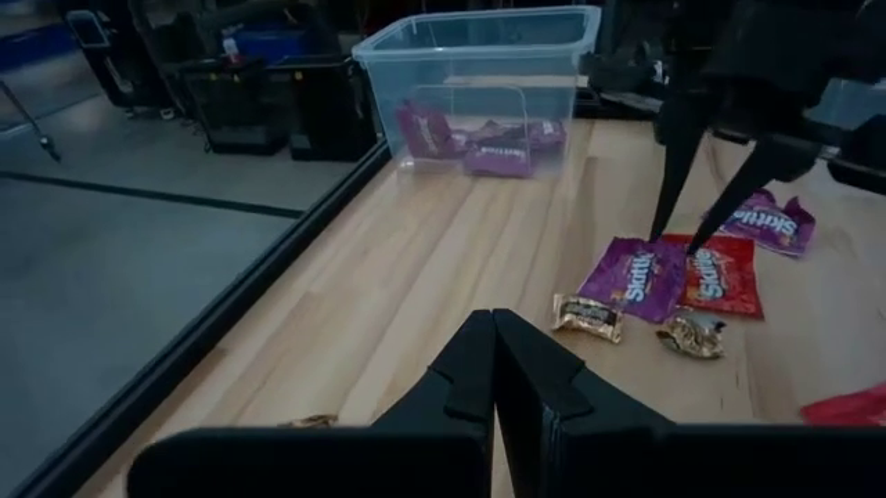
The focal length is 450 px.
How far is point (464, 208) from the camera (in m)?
0.483
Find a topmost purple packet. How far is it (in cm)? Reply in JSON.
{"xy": [780, 227], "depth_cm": 39.6}
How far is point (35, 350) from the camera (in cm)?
160.6
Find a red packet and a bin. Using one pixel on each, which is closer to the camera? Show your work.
Red packet: at (721, 277), depth ≈ 35.4 cm
Bin: at (472, 69), depth ≈ 44.6 cm
Depths: 35.4 < 44.6
Closer to the camera: red packet
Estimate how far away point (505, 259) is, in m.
0.407
